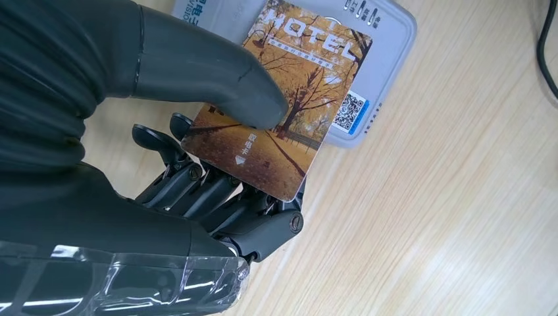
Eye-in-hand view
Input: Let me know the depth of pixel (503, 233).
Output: about 24.7 cm
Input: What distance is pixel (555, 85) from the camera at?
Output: about 19.8 cm
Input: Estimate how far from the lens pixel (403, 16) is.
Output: about 13.5 cm
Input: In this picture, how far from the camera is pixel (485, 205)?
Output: about 23.1 cm
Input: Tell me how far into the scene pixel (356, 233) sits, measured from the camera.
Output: about 21.6 cm
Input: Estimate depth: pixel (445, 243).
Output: about 23.9 cm
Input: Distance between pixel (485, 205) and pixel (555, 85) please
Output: about 9.8 cm
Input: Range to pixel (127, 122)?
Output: about 17.5 cm
